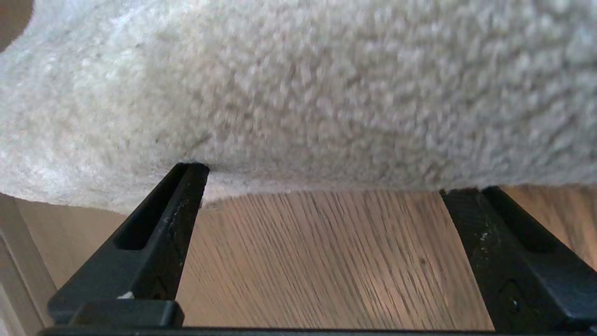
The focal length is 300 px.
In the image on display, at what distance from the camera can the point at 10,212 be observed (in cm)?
40.9

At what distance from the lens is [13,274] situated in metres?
0.465

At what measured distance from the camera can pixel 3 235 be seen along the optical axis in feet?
1.462

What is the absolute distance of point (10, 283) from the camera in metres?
0.461
